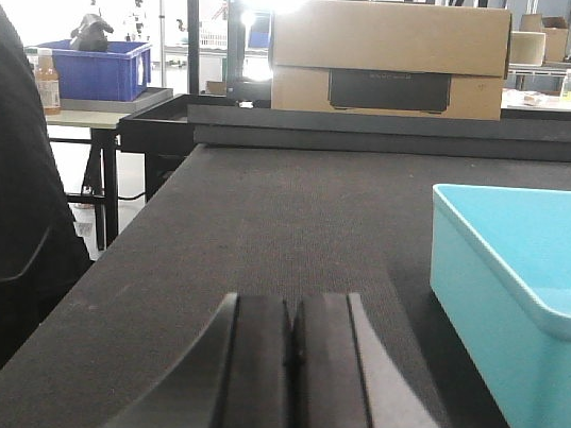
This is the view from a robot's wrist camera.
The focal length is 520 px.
Can you estimate how far point (x=285, y=363) is from point (x=360, y=233)?
A: 1.084 meters
B: 0.563 meters
B
Can you estimate how far point (x=352, y=227) is from point (x=215, y=243)?
A: 0.175 meters
B: 0.104 meters
C: 0.293 meters
A
Can you estimate how far point (x=485, y=65) is from point (x=432, y=157)?
A: 0.208 meters
B: 0.453 meters
C: 0.095 meters
A
How far from the camera would you say point (x=360, y=233) is?
A: 0.304 meters
B: 0.644 meters
B
Compute the depth of point (x=352, y=227) in camera coordinates.
A: 0.375 meters
B: 0.659 meters
B
Distance to point (x=485, y=65) exceeds distance to point (x=285, y=363) by how much?
A: 1.663 meters
B: 0.932 meters
B
Next: depth of point (x=432, y=157) minus depth of point (x=215, y=243).
A: 1.798 meters
B: 0.437 meters
C: 0.887 meters
D: 3.644 meters
B
